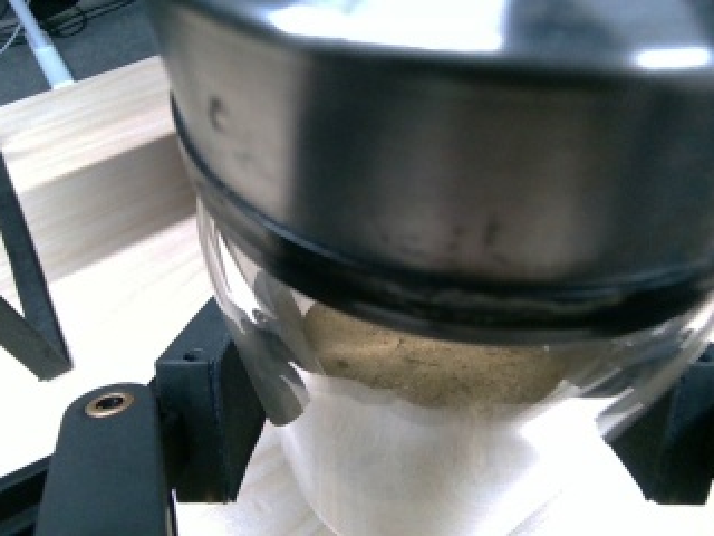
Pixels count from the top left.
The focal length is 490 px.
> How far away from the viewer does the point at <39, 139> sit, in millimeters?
It's roughly 353 millimeters from the lens.
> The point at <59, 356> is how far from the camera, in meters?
It's 0.227 meters away.
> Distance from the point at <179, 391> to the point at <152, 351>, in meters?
About 0.184 meters apart.
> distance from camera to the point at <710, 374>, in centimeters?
It's roughly 6.8 centimeters from the lens.
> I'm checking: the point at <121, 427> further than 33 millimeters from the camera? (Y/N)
Y
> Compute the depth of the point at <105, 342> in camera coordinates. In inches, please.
9.7 inches, roughly.
